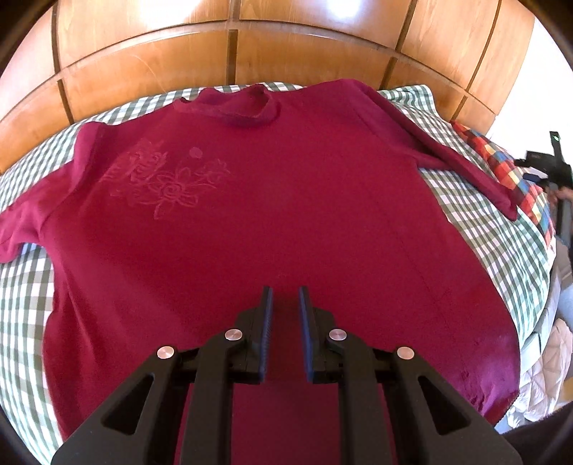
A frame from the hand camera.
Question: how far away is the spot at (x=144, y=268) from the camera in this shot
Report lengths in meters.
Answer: 0.124 m

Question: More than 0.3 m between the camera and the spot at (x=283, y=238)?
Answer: No

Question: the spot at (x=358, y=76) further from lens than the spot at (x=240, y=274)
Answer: Yes

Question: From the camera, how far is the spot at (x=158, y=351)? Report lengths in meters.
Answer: 0.061 m

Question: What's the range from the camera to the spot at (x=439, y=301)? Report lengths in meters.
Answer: 0.141 m

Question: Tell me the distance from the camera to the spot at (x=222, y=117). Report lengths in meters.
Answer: 0.221 m

